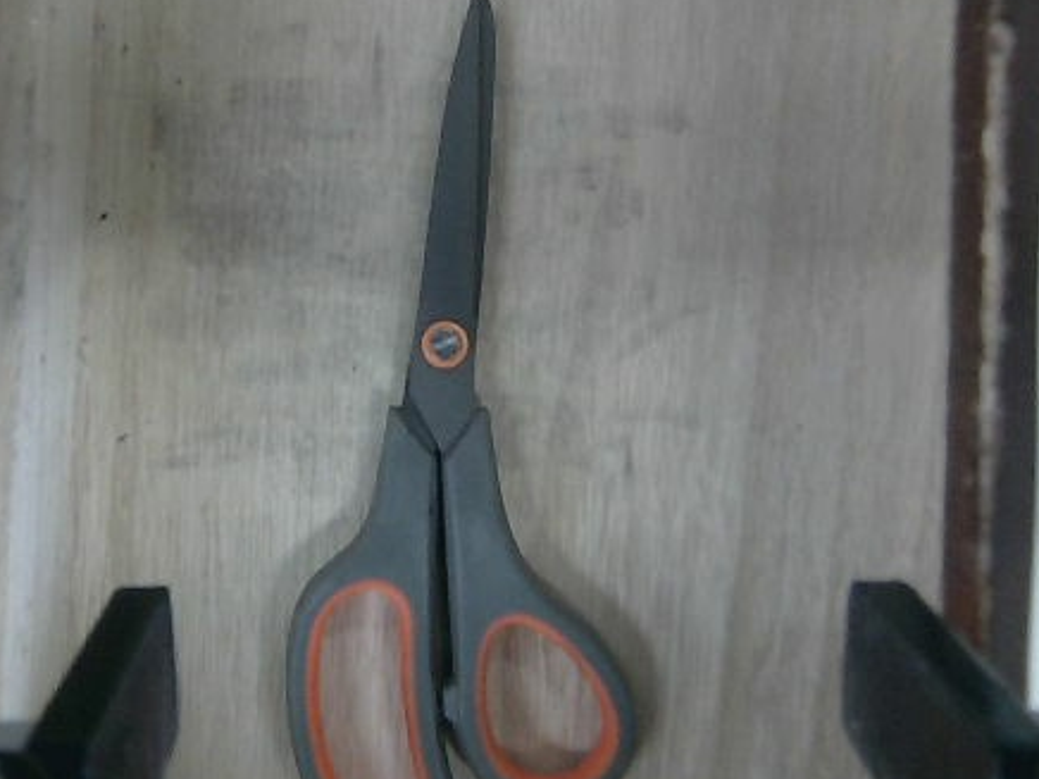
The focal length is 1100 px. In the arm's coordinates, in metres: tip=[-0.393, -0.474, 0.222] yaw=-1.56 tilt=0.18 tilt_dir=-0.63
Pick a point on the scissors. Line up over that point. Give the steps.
Scissors: at (453, 432)
Where the gripper would land: (435, 574)
Offset right in the picture ≈ 0.004 m
Offset up in the picture ≈ 0.030 m
Picture right, in the arm's axes = (cos(yaw), sin(yaw)) = (cos(-1.56), sin(-1.56)) = (0.011, -1.000)
Picture up, in the arm's axes = (-sin(yaw), cos(yaw)) = (1.000, 0.011)
Move = offset right × picture right + offset up × picture up = 0.004 × (0.011, -1.000) + 0.030 × (1.000, 0.011) = (0.030, -0.004) m
New position = tip + move = (-0.393, -0.474) + (0.030, -0.004) = (-0.363, -0.478) m
Length of the move = √(0.030² + (-0.004)²) = 0.030 m
Lined up to begin with (within 0.02 m)? 0.030 ≥ 0.02, so no
